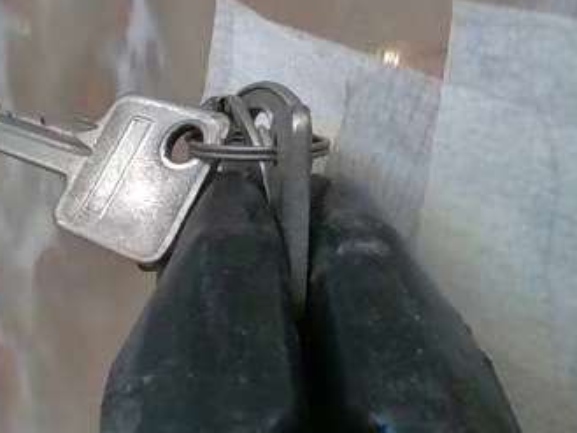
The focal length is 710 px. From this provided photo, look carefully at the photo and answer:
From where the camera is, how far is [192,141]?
4.45 inches

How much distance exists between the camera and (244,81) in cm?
12.7

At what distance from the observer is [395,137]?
10.8 centimetres

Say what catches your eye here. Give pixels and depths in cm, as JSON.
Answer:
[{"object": "keys", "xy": [155, 165], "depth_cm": 11.1}]

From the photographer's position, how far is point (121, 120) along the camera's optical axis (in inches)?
4.61

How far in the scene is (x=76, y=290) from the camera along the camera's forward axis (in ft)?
0.583

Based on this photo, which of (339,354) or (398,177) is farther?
(398,177)

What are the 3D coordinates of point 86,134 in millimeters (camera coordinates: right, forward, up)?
(-34, 118, 14)

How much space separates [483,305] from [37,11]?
13.5 centimetres

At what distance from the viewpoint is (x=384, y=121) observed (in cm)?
10.9

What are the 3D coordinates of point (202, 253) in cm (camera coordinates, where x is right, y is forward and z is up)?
(-1.0, 7.8, -0.4)

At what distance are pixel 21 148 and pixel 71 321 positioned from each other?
69 mm

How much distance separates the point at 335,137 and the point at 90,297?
8.7 cm

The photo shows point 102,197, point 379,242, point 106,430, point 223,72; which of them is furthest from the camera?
point 223,72

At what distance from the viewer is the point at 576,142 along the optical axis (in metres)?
0.090

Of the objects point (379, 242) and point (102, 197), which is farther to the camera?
point (102, 197)

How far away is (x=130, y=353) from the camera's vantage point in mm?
66
